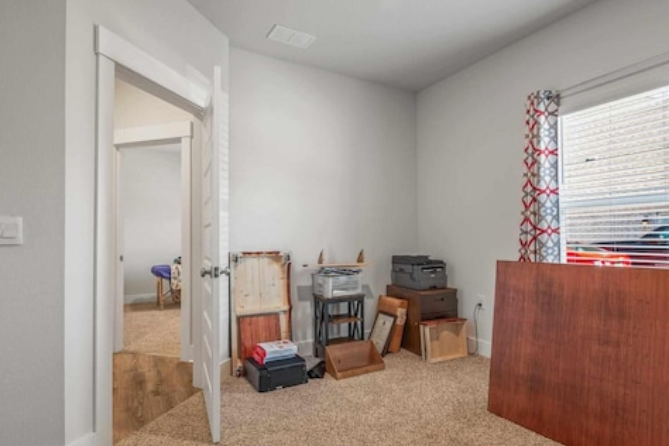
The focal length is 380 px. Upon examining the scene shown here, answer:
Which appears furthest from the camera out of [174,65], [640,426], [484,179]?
[484,179]

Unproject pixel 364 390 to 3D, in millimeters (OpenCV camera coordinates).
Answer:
(204, 1148, 2556)

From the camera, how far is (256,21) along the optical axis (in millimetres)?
2790

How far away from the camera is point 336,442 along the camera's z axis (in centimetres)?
188

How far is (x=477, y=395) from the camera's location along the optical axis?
2.46 m

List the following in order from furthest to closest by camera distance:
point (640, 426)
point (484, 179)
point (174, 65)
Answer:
point (484, 179) > point (174, 65) > point (640, 426)

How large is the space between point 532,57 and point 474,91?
55 centimetres

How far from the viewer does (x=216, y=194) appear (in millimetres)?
1953

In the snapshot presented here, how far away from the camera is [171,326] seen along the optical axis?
4.48 m

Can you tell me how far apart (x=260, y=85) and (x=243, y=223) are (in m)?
1.17

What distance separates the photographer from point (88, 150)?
176 cm

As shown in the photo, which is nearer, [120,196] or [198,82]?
[198,82]

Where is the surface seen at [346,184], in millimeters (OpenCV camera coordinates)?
(109, -362, 3673)

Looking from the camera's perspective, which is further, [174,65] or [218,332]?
[174,65]

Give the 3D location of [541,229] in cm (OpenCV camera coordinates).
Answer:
(150, 5, 281)

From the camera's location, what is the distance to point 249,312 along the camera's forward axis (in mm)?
2966

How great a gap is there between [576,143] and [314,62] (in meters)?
2.18

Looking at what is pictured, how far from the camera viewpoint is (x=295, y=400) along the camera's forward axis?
2398 millimetres

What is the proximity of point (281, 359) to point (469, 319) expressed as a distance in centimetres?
178

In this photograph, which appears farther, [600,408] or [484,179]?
[484,179]

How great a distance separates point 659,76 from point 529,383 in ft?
6.34

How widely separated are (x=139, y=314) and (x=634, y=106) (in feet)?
18.8

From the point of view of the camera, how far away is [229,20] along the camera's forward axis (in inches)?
109
